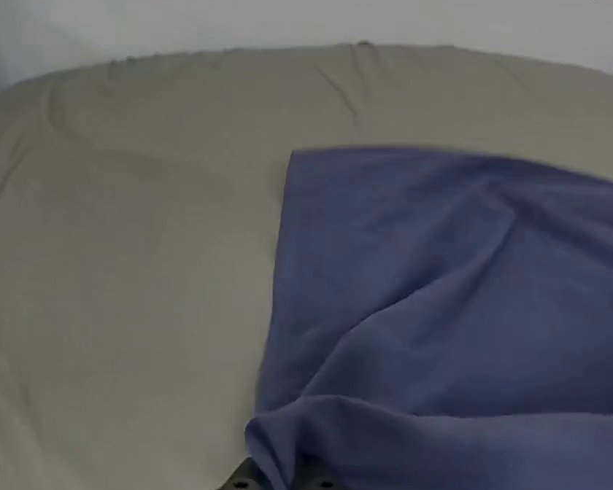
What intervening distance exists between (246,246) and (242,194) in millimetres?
67

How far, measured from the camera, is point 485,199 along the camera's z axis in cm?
31.5

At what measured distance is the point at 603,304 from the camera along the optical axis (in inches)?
9.61

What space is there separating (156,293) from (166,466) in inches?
5.04

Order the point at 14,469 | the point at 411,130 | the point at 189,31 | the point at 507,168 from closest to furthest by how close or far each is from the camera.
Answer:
the point at 14,469
the point at 507,168
the point at 411,130
the point at 189,31

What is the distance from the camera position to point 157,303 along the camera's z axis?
27.8cm

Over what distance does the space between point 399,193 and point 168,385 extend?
0.734 ft

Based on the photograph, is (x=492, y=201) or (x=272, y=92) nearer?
(x=492, y=201)

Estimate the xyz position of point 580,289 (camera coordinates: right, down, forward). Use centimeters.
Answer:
(19.6, 2.8, 25.5)

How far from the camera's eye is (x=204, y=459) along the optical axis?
0.20 meters

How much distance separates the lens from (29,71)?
94.7 cm

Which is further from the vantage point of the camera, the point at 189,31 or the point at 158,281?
the point at 189,31

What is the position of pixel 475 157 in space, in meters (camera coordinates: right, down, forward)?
(0.152, -0.081, 0.352)

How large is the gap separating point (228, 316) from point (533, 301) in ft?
0.67

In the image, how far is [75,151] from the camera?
1.504ft

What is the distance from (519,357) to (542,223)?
0.13 m

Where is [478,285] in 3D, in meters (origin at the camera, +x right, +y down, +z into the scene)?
(0.114, 0.025, 0.260)

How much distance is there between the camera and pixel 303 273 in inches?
11.10

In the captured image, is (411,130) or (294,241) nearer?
(294,241)

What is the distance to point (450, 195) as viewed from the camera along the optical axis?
322mm

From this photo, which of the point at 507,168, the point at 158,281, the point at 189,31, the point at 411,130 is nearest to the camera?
the point at 158,281

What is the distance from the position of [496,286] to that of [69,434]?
292mm

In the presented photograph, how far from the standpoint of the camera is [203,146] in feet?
1.41
